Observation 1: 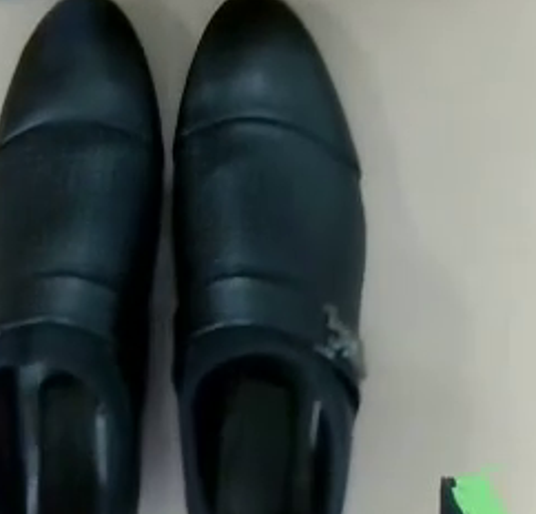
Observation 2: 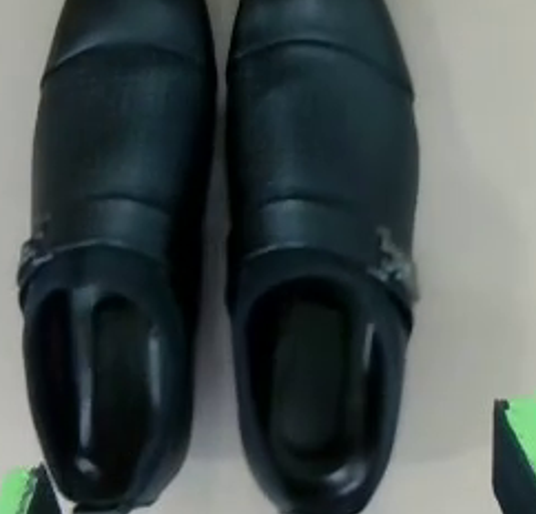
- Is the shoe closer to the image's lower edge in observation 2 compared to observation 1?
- no
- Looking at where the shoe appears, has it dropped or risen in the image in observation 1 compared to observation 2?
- dropped
